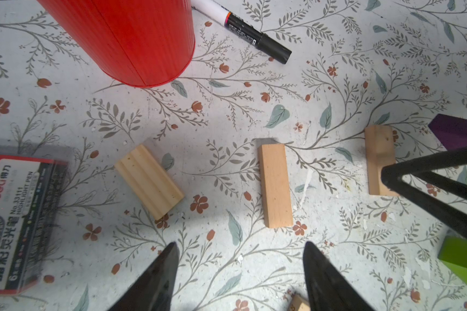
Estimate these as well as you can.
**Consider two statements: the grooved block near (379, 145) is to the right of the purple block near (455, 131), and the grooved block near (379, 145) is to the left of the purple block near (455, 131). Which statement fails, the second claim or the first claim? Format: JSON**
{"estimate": "the first claim"}

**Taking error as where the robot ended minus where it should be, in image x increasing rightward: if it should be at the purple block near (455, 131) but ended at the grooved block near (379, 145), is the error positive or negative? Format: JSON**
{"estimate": "negative"}

